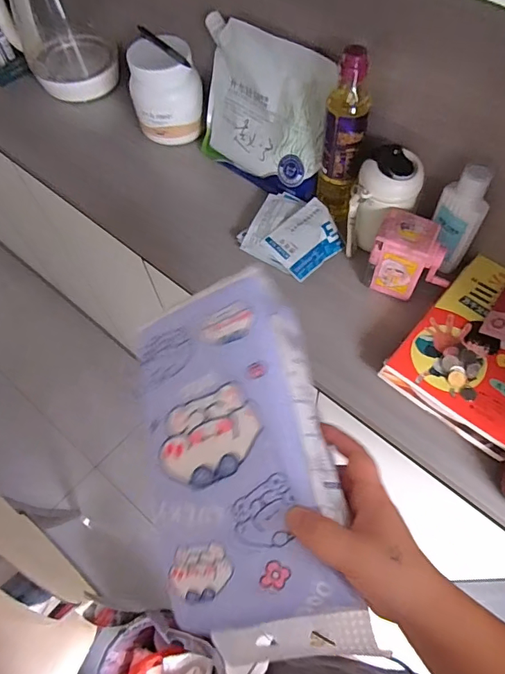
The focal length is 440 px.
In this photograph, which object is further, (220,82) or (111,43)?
(111,43)

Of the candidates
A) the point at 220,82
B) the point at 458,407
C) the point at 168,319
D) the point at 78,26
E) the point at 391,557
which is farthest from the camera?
the point at 78,26

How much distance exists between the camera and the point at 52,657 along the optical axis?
775 millimetres

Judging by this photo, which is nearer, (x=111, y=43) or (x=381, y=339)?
(x=381, y=339)

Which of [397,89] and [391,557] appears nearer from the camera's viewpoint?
[391,557]

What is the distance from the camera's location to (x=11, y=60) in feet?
2.817

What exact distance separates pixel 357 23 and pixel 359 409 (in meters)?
0.461

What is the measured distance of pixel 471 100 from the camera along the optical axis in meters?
0.531

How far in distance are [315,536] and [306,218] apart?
47.3 cm

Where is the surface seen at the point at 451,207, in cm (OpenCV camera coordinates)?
(24.8, -15.9, 54.4)

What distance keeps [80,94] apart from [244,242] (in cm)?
42.3

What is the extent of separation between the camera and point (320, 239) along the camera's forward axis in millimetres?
627

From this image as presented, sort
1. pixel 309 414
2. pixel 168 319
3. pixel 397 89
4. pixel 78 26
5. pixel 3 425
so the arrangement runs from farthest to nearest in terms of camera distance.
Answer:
pixel 3 425 → pixel 78 26 → pixel 397 89 → pixel 168 319 → pixel 309 414

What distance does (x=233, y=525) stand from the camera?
309 millimetres

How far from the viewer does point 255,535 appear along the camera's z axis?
1.001 feet

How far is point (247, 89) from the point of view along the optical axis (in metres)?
0.668

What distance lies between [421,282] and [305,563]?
432mm

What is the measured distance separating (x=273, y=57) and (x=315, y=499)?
0.576 meters

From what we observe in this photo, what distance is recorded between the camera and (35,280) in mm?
1589

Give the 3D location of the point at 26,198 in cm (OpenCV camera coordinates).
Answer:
(-67.7, -41.2, 141.7)

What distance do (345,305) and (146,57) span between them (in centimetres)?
47.0

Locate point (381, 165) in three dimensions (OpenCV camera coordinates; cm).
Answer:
(16.1, -21.0, 55.0)

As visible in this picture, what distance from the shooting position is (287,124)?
64.1 centimetres
